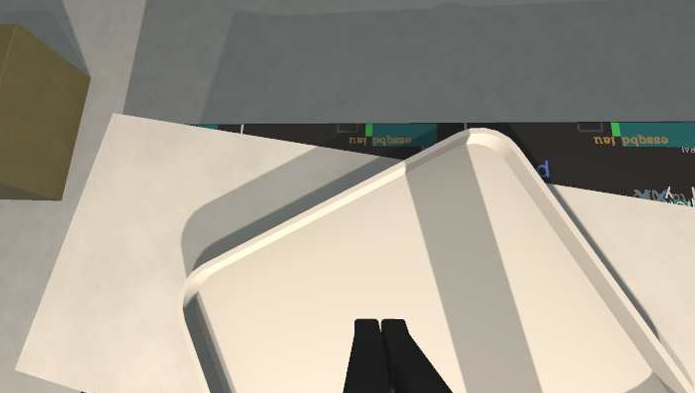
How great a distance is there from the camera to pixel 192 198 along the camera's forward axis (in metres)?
0.360

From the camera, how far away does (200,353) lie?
12.02 inches

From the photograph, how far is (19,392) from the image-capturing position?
3.707 feet

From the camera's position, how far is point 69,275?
0.350m

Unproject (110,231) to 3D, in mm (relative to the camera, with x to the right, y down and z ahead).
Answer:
(-230, 34, 358)

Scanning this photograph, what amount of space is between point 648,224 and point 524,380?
162 mm

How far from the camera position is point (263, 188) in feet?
1.173

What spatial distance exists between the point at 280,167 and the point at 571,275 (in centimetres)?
26.3

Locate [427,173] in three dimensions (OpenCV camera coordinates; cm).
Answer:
(7.1, -2.1, 34.7)

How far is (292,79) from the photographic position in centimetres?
132.7

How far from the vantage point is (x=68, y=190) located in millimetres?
1286

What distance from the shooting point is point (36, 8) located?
1.500 metres

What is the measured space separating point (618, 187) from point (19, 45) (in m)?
1.512

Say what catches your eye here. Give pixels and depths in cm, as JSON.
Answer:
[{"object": "tray", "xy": [456, 295], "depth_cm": 32.0}]
